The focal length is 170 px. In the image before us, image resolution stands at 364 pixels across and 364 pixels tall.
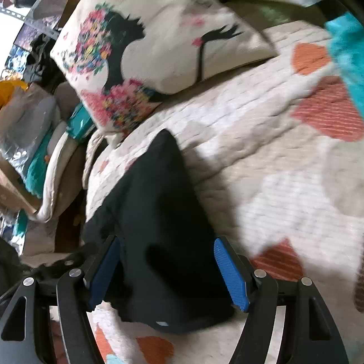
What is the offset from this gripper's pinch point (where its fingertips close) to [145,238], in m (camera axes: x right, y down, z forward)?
(-0.020, 0.003, 0.011)

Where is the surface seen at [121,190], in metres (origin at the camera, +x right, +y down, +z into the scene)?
(-0.068, 0.009, 0.184)

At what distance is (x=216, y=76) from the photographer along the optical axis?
239 millimetres

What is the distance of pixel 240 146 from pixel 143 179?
10.6 cm

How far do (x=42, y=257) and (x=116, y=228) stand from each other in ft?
3.698

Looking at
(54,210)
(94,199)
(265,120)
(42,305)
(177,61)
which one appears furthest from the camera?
(54,210)

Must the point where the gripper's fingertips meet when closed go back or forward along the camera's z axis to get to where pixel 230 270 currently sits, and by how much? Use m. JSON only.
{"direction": "back", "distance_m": 0.043}

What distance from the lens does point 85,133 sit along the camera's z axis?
16.40 inches

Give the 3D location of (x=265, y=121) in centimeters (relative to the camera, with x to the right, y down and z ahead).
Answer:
(8.9, -6.3, 15.8)

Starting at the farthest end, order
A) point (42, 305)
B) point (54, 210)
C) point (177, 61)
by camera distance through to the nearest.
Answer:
point (54, 210) > point (177, 61) > point (42, 305)

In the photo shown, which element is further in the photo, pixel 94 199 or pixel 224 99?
pixel 94 199

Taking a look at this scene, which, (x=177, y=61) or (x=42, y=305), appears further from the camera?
(x=177, y=61)

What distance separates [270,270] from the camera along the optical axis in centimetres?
12.5

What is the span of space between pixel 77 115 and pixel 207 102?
16.73 inches

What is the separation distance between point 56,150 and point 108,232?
1.361 feet

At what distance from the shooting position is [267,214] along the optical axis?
0.481ft

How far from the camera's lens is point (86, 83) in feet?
0.826

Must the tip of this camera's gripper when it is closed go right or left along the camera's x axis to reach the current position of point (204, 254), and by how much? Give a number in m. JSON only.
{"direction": "right", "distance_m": 0.029}

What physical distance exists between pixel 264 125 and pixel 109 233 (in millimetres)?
212

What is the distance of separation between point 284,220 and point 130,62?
0.290 m

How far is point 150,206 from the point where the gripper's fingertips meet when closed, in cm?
3.5

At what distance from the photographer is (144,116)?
1.002 ft

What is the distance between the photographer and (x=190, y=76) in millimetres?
225

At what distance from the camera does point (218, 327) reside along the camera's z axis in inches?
4.88

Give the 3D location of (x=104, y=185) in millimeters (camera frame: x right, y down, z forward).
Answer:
(-163, 7, 337)

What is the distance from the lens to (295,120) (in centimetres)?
14.5

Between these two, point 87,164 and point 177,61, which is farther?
point 87,164
